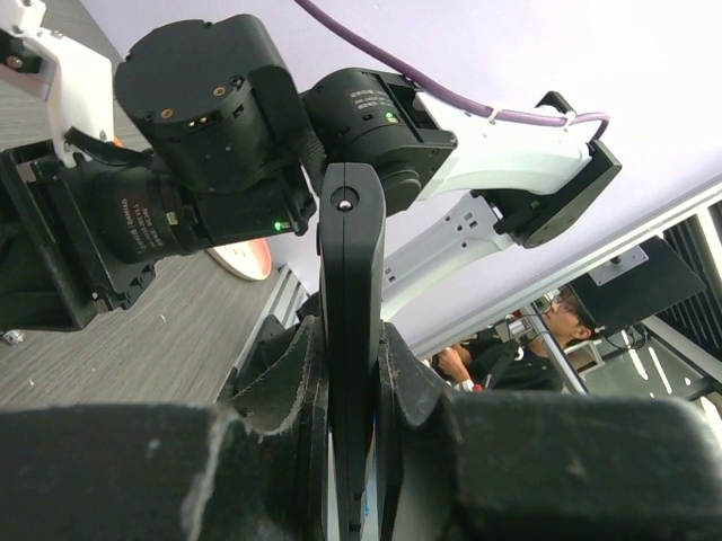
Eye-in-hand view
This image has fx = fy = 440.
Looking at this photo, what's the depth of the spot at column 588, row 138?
372 mm, roughly.
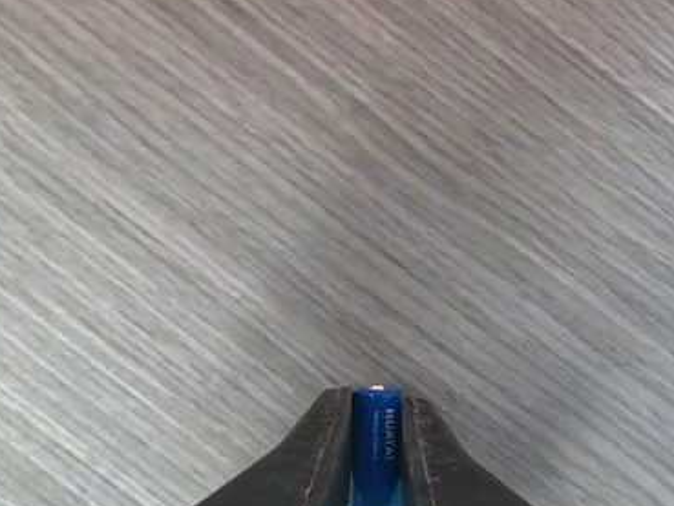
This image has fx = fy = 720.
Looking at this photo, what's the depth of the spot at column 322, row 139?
155 mm, roughly.
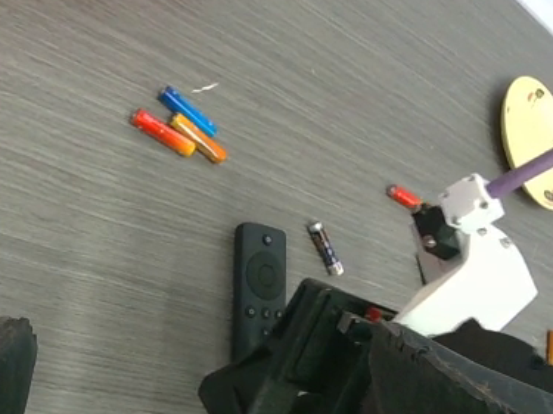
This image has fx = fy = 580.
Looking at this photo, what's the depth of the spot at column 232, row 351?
361 mm, roughly.
